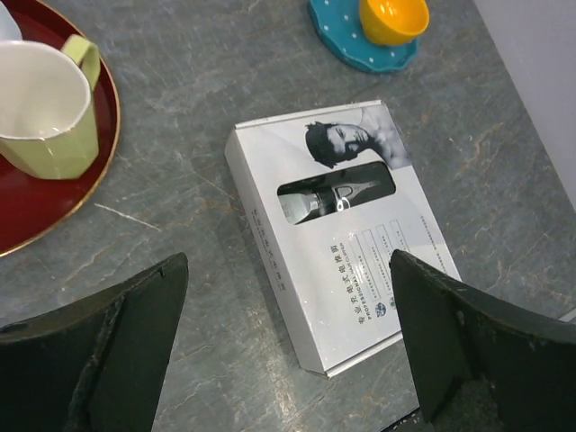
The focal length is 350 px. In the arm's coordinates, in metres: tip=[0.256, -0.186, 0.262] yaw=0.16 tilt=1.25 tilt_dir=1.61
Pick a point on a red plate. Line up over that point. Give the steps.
Red plate: pixel (34, 204)
Spot straight below the gripper: (210, 310)
Error right in the picture: about -0.174 m
Error up in the picture: about 0.091 m
Picture right, in the arm's axes = (cos(yaw), sin(yaw)) = (cos(0.16), sin(0.16)) = (0.987, 0.159)
Picture up, in the arm's axes = (-sin(yaw), cos(yaw)) = (-0.159, 0.987)
Move = error right * picture right + error up * picture up = -0.174 * (0.987, 0.159) + 0.091 * (-0.159, 0.987) = (-0.186, 0.062) m
Goal = tip + move = (0.256, -0.186) + (-0.186, 0.062) = (0.070, -0.124) m
Length of the move = sqrt((-0.186)^2 + 0.062^2) = 0.196 m
Lined up before moving (within 0.02 m)? 0.196 >= 0.02, so no
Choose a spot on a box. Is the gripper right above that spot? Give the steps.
Box: pixel (330, 191)
Spot straight below the gripper: (210, 310)
Error right in the picture: about 0.113 m
Error up in the picture: about 0.127 m
Picture right, in the arm's axes = (cos(yaw), sin(yaw)) = (cos(0.16), sin(0.16)) = (0.987, 0.159)
Picture up, in the arm's axes = (-sin(yaw), cos(yaw)) = (-0.159, 0.987)
Move = error right * picture right + error up * picture up = 0.113 * (0.987, 0.159) + 0.127 * (-0.159, 0.987) = (0.091, 0.143) m
Goal = tip + move = (0.256, -0.186) + (0.091, 0.143) = (0.347, -0.043) m
Length of the move = sqrt(0.091^2 + 0.143^2) = 0.169 m
Lined up (within 0.02 m)? 0.169 >= 0.02, so no
